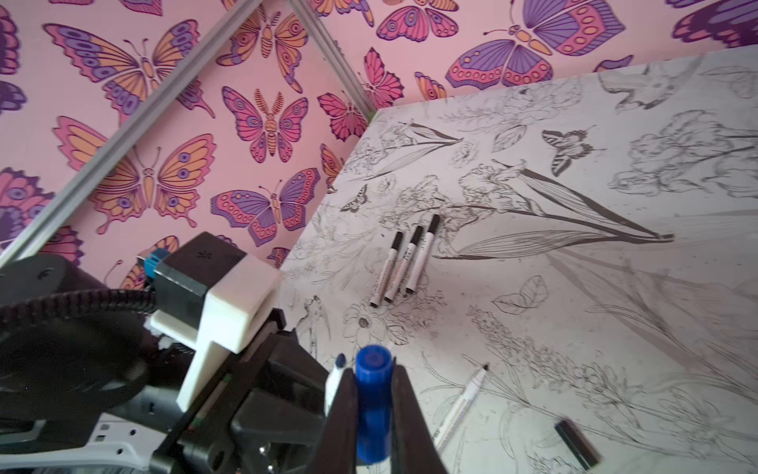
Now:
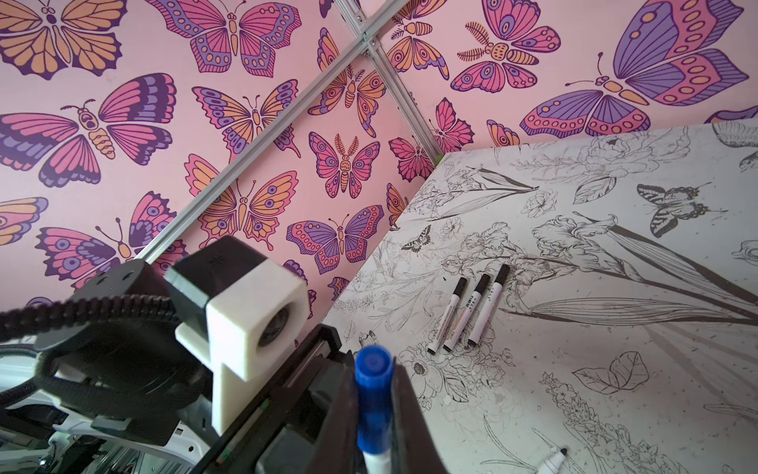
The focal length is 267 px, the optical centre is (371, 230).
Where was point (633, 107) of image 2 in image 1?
[539, 57]
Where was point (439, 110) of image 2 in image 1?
[367, 61]
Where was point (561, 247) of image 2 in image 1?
[482, 193]
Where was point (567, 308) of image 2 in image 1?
[487, 247]
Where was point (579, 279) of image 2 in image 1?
[497, 220]
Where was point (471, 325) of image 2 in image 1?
[408, 275]
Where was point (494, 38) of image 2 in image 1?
out of view
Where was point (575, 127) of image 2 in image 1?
[493, 78]
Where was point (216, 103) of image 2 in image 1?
[86, 48]
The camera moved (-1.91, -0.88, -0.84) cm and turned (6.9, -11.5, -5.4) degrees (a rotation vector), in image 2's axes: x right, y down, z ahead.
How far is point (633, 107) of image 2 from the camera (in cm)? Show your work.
In image 1: (539, 57)
Lens distortion: small, but non-square pixels can throw off triangulation
Depth ≈ 44.9 cm
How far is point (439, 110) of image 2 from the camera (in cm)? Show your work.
In image 1: (367, 61)
Lens distortion: small, but non-square pixels can throw off triangulation
Depth ≈ 75.0 cm
